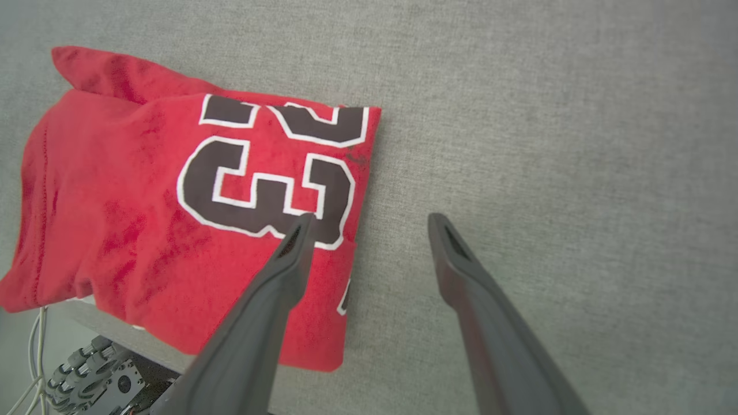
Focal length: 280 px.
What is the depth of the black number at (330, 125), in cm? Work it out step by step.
True size ≈ 4.0 cm
Edge pixels: (281, 123), (365, 128)
Apparent size = √((365 − 281)² + (128 − 123)²) = 84 px
Depth = focal length × true size ÷ apparent size = 280 × 4.0 ÷ 84 = 13.3 cm
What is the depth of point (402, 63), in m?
0.17
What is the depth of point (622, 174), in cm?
13.7
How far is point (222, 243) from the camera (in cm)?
13.0
